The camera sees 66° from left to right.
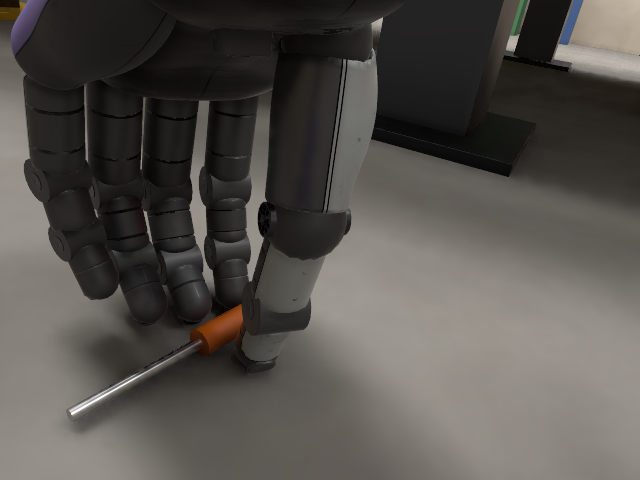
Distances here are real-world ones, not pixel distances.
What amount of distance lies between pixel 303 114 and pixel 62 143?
0.13 meters

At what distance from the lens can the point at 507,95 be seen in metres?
1.41

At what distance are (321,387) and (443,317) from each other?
12.8cm

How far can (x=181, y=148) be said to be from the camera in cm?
30.2

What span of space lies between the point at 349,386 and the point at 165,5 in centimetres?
22.7

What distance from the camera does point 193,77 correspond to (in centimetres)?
23.8

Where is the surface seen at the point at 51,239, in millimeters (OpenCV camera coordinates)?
(-149, 0, 275)

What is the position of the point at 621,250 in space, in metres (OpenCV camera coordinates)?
(0.330, 0.011, 0.541)

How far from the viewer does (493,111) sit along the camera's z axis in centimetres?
116.0

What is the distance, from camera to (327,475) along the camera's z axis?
0.796ft

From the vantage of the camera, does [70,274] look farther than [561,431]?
Yes

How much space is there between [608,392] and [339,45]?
0.29m

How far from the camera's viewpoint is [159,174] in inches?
12.12

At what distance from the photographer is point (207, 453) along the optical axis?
244 millimetres

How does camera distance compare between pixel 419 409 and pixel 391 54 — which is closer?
pixel 419 409

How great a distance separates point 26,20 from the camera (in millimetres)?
191

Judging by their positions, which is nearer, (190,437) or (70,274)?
(190,437)

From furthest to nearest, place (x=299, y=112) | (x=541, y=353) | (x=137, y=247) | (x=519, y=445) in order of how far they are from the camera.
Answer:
(x=541, y=353)
(x=137, y=247)
(x=519, y=445)
(x=299, y=112)

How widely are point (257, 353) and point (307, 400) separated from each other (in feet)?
0.13

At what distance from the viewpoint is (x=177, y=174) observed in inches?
12.27

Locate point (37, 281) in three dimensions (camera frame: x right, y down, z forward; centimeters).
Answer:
(-19.7, 2.9, 34.5)

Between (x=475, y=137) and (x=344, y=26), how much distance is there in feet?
2.29

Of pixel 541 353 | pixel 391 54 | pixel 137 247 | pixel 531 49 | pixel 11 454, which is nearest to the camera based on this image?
pixel 11 454
